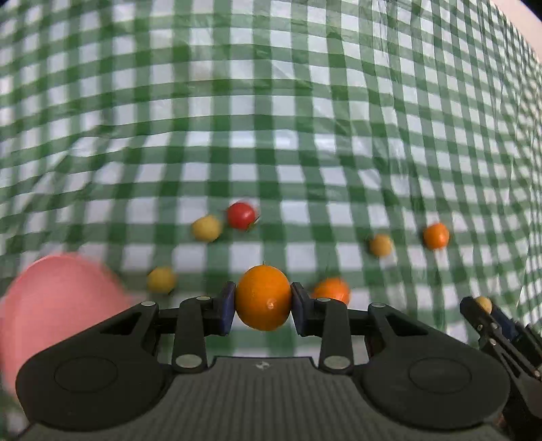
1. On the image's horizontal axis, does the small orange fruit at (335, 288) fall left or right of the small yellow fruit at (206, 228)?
right
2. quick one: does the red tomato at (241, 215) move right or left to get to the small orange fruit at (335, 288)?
right
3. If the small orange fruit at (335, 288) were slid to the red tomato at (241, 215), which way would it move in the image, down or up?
up
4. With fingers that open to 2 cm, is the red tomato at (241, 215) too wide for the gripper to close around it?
yes
